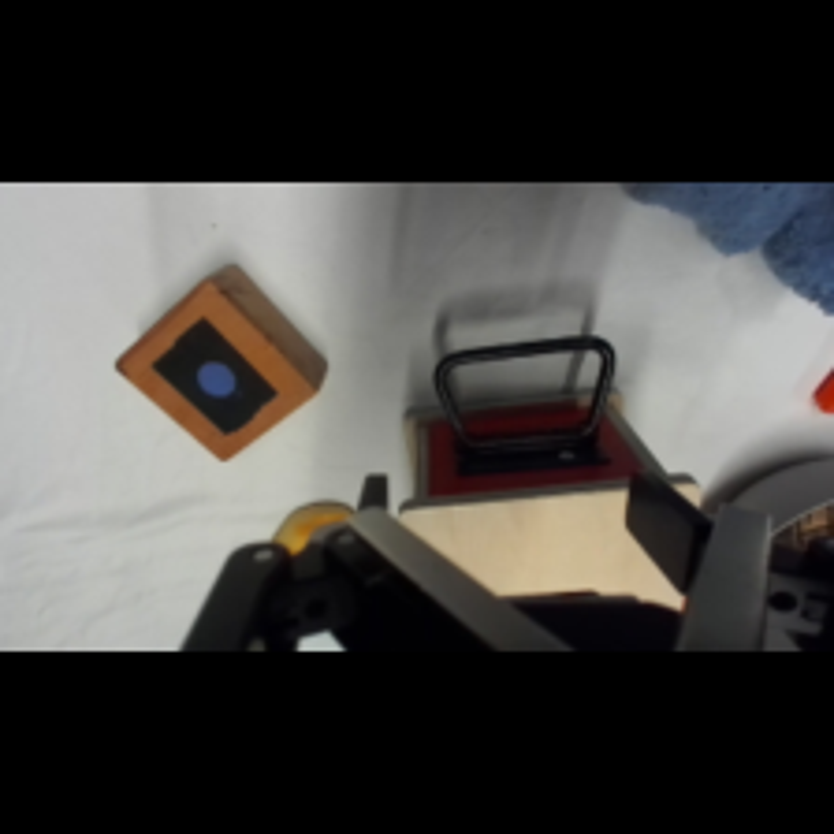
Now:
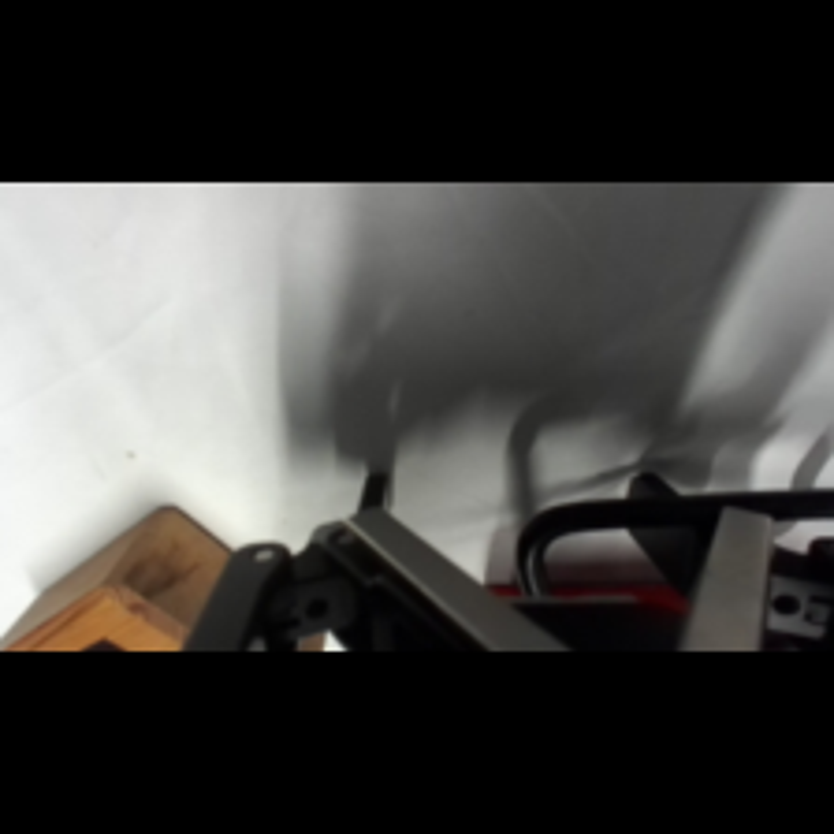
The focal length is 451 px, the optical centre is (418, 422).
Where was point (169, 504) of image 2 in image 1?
[234, 264]
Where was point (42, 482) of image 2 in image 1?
[158, 248]
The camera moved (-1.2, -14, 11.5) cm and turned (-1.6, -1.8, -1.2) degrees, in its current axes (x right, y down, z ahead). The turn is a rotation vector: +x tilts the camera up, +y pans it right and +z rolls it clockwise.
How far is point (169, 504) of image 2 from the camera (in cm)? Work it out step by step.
In image 1: (234, 264)
Lens distortion: small
Corrected for the turn = (234, 264) rotated by (1.6, 1.8, 1.2) degrees = (252, 248)
Parallax in y = 248 - 504 = -256 px
Pixels from centre = 248 - 422 = -174 px
Depth = (focal length * move down - pixels from centre * move ahead) / parallax = (451 * (-14) - (-174) * 11.5) / (-256) = (-6314 - (-2001)) / (-256) = -4313 / (-256) = 16.8 cm
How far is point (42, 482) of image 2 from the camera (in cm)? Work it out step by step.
In image 1: (158, 248)
Lens distortion: small
Corrected for the turn = (158, 248) rotated by (1.6, 1.8, 1.2) degrees = (178, 231)
Parallax in y = 231 - 482 = -251 px
Pixels from centre = 231 - 422 = -191 px
Depth = (focal length * move down - pixels from centre * move ahead) / parallax = (451 * (-14) - (-191) * 11.5) / (-251) = (-6314 - (-2196.5)) / (-251) = -4117.5 / (-251) = 16.4 cm
